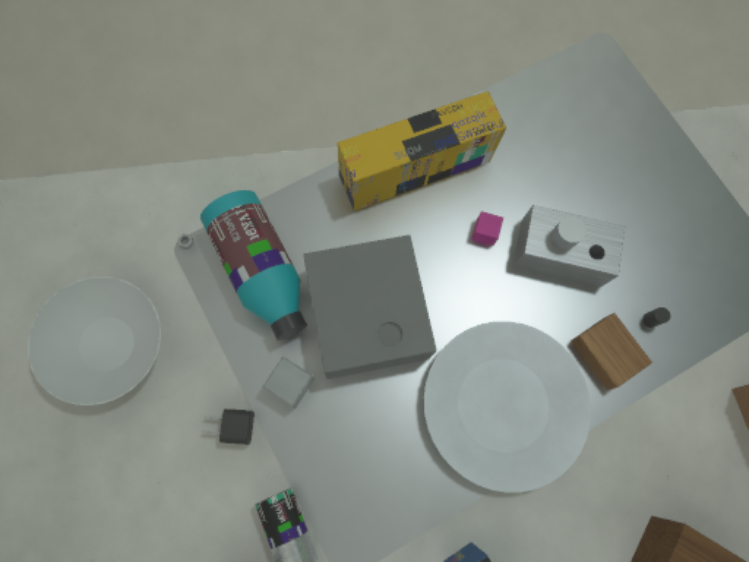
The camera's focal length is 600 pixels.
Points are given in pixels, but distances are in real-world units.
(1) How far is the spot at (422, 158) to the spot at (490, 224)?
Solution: approximately 95 millimeters
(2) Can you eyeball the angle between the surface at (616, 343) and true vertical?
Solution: approximately 90 degrees
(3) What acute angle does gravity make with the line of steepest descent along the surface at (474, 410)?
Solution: approximately 90 degrees
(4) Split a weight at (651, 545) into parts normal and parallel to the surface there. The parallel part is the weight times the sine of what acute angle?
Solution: approximately 90 degrees
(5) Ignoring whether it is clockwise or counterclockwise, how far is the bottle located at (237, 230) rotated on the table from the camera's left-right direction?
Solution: approximately 62 degrees
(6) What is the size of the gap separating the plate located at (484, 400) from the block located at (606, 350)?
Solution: approximately 15 millimeters
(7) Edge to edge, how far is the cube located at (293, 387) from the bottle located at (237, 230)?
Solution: approximately 16 millimeters
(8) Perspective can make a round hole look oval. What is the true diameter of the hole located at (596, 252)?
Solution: approximately 15 millimeters
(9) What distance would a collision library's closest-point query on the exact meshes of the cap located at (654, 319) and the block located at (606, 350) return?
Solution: approximately 29 millimeters
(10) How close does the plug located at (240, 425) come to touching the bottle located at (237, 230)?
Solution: approximately 65 millimeters
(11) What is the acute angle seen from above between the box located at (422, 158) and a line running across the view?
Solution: approximately 22 degrees
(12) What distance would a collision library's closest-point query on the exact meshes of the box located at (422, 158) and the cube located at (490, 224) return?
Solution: approximately 52 millimeters
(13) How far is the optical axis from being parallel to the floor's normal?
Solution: approximately 15 degrees
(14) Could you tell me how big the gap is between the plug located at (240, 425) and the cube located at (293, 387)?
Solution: approximately 22 millimeters
